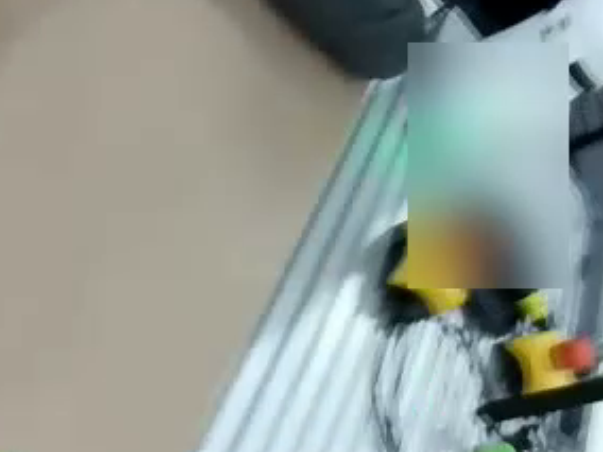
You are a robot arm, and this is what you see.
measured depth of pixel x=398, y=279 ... 0.758 m
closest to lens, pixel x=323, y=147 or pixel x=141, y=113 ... Pixel x=141, y=113
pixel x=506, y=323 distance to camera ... 0.887 m
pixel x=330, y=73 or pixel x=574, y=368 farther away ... Pixel x=574, y=368
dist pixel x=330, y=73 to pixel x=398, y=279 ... 0.252 m
